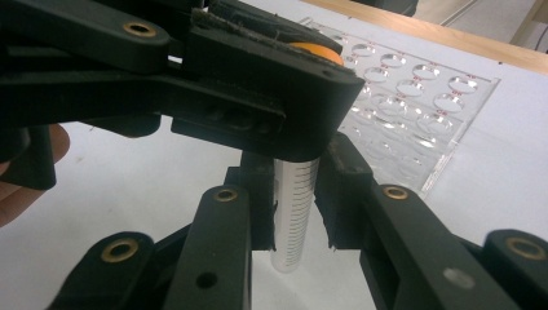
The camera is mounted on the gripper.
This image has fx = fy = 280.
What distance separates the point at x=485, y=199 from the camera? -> 7.9 inches.
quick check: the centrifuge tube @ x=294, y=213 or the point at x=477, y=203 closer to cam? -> The centrifuge tube @ x=294, y=213.
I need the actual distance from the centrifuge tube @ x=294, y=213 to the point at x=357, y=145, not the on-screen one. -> 4.1 inches.
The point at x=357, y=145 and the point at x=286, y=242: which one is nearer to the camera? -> The point at x=286, y=242.
